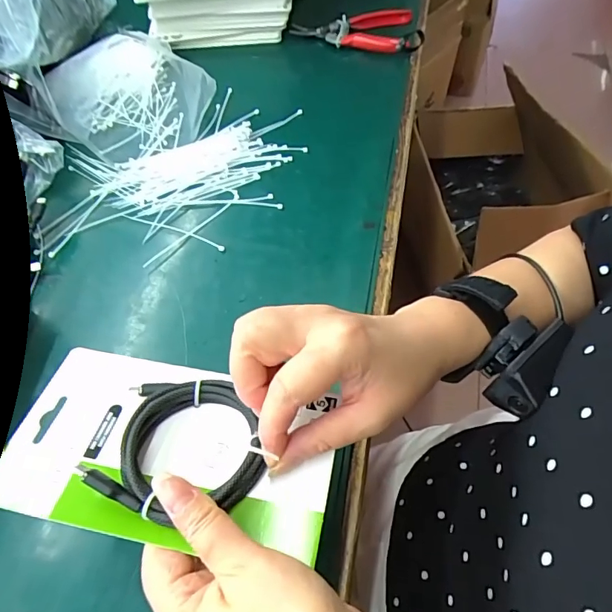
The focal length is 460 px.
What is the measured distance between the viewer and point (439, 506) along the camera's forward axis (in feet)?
1.173

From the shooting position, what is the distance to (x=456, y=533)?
0.311 meters

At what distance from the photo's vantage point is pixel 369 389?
23.7 cm

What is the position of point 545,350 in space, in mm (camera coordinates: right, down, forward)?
(145, 27, 275)

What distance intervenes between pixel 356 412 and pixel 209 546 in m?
0.093

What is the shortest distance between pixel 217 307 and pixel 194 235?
86 mm

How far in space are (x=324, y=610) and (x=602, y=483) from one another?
0.423ft

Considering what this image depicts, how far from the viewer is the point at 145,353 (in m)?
0.365

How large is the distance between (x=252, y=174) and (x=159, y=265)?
13.9 cm

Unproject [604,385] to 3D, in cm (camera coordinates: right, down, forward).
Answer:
(14.7, 3.9, 22.4)

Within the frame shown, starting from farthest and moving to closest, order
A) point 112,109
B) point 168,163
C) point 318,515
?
point 112,109, point 168,163, point 318,515

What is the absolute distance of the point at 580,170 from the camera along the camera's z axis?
1.223 meters

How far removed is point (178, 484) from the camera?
21.7 centimetres

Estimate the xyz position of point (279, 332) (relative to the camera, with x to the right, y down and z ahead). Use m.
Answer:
(-0.013, 0.013, 0.232)

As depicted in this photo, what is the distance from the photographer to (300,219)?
17.05 inches

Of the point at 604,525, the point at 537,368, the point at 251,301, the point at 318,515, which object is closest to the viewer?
the point at 604,525

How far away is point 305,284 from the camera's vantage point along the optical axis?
0.389 meters

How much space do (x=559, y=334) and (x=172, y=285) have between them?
0.301 meters

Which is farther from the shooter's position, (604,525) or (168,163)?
(168,163)

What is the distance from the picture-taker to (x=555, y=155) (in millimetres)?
1235

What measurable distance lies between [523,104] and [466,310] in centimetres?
110.3

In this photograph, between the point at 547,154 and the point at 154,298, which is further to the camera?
the point at 547,154

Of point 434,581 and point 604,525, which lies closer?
point 604,525
